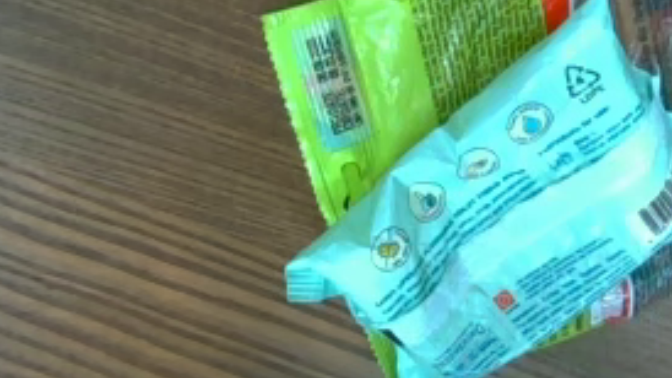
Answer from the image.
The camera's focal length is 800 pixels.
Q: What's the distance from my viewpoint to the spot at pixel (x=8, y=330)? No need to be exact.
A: Its depth is about 25 cm.
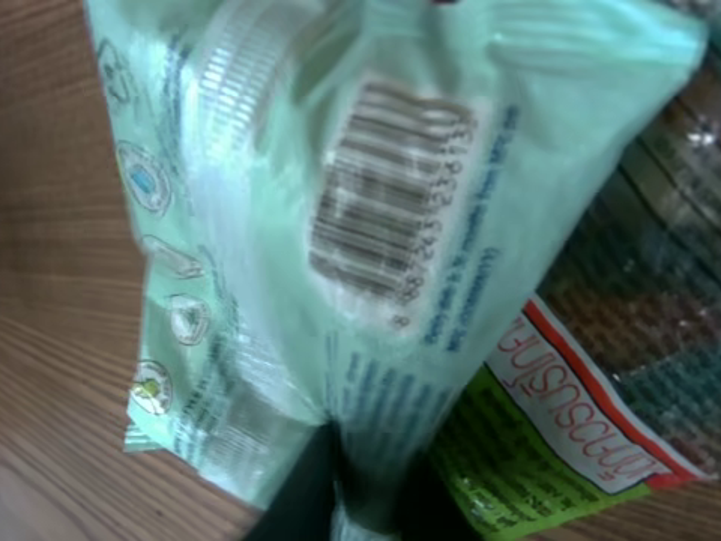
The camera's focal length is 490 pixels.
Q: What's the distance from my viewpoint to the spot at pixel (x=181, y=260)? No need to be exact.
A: Its depth is about 10 cm.
